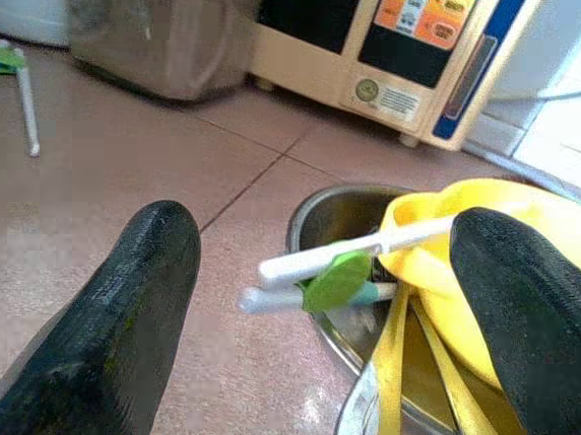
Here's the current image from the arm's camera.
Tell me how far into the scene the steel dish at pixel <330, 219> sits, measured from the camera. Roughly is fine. The camera is 21 centimeters from the steel dish at pixel <330, 219>.
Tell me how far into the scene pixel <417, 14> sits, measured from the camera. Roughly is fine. The camera is 33 centimeters from pixel <417, 14>.
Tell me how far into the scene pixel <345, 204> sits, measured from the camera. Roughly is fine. The camera is 22 centimeters from pixel <345, 204>.
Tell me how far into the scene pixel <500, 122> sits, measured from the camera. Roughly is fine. The camera is 50 centimeters from pixel <500, 122>.
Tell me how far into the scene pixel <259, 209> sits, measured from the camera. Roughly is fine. The camera is 24 centimeters from pixel <259, 209>.
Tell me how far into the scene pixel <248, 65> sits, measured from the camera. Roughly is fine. The camera is 38 centimeters from pixel <248, 65>.
